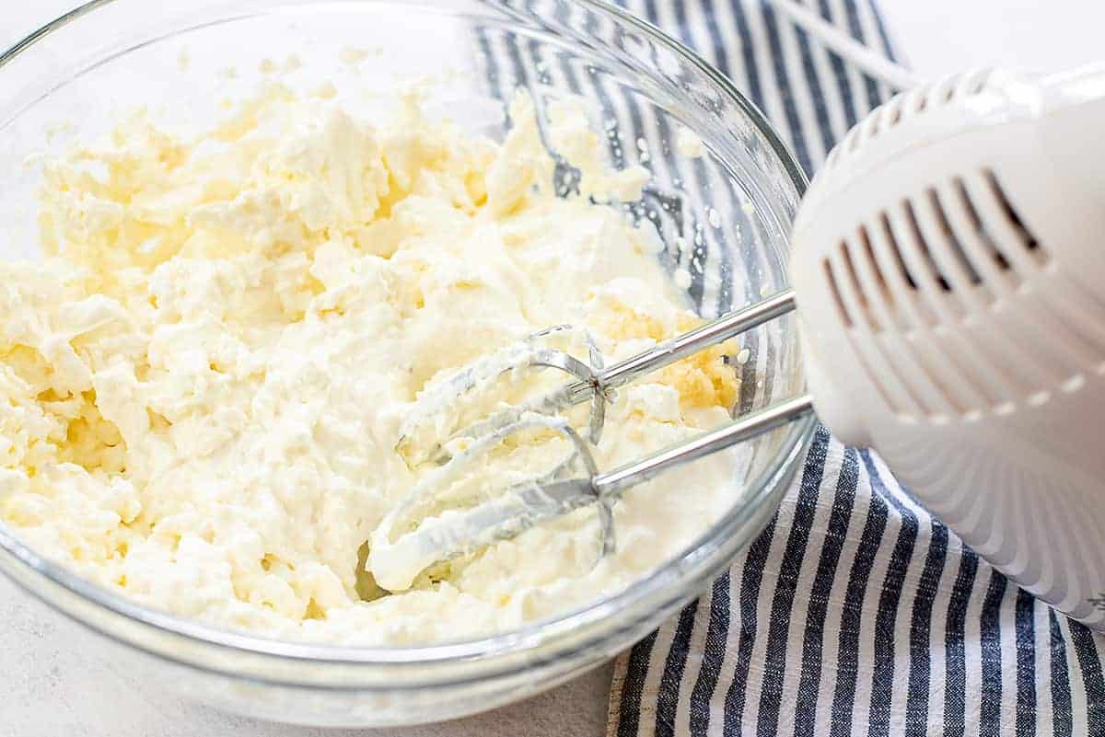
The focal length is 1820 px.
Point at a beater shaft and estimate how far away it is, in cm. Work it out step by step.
Pixel: (685, 344)
Opposite edges: (568, 395), (794, 298)
Apparent size = √((794 − 568)² + (395 − 298)²) = 246 px
Physical size ≈ 7.0 cm
Distance from the camera = focal length × physical size / apparent size = 1820 × 7.0 / 246 = 51.8 cm
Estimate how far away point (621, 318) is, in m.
0.586
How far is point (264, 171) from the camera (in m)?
0.608
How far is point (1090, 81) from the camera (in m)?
0.410
